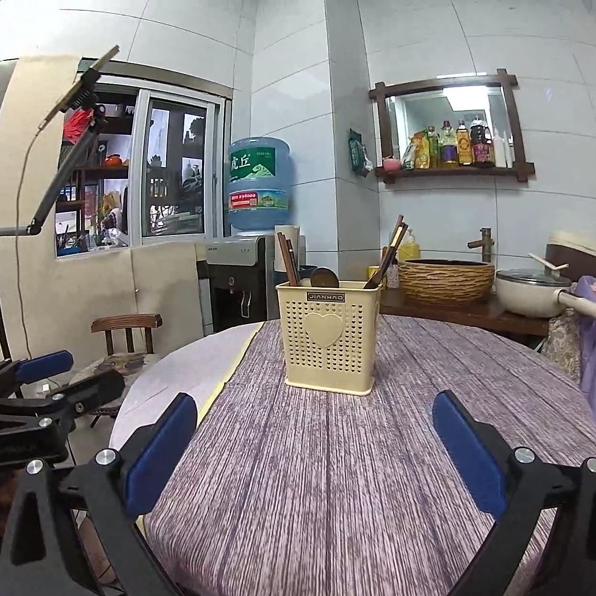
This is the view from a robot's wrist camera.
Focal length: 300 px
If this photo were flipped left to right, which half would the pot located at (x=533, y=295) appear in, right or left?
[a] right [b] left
[b] left
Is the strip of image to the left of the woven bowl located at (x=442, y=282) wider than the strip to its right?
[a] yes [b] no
[a] yes
